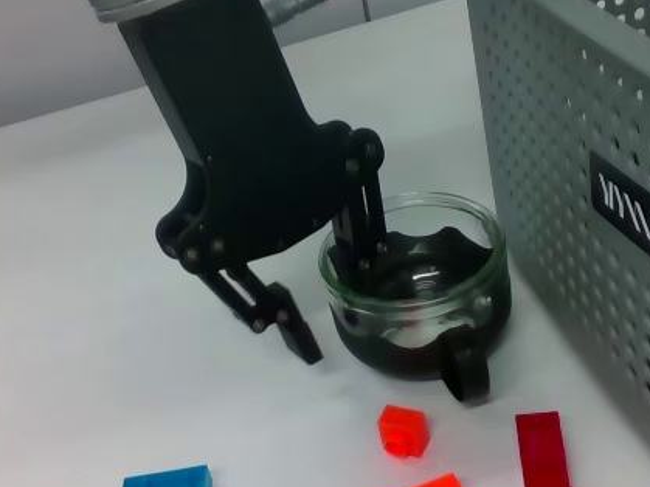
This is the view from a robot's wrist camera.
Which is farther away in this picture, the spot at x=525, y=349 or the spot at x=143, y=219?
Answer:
the spot at x=143, y=219
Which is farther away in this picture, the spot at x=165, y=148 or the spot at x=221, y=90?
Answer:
the spot at x=165, y=148
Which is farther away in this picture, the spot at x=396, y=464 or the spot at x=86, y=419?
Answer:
the spot at x=86, y=419
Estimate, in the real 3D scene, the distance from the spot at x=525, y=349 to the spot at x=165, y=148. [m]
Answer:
~0.290 m
